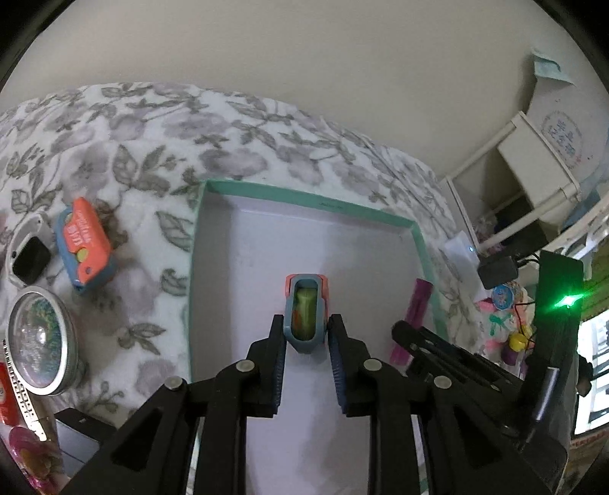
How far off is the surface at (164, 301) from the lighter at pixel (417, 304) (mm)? Roughly 205 mm in a straight line.
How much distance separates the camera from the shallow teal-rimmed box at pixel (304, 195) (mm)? Looks like 193 mm.
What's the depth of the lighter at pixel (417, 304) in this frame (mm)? 191 mm from the camera.
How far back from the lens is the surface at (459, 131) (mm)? Estimated at 360 mm.
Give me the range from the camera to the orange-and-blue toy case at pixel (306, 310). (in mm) Somewhere near 109 mm.
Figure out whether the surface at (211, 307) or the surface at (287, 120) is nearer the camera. Closer: the surface at (211, 307)
